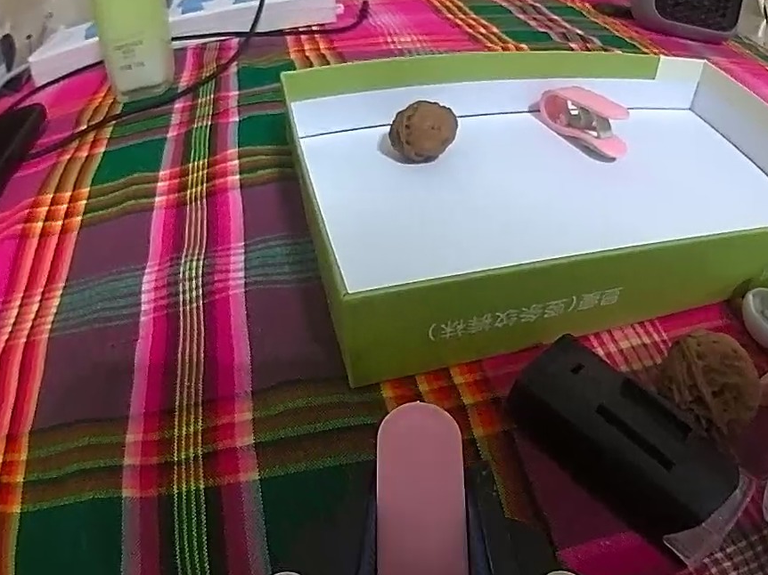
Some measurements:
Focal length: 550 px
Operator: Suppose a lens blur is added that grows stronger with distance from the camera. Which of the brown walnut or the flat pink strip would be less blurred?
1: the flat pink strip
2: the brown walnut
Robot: 1
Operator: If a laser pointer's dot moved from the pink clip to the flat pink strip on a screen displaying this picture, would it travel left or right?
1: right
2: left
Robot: 2
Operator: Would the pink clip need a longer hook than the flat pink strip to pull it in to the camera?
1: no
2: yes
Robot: 2
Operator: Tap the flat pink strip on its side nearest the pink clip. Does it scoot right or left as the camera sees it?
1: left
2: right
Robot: 1
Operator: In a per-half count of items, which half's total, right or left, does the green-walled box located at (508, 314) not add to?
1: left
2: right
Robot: 1
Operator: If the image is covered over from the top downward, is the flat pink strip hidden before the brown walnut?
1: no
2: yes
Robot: 1
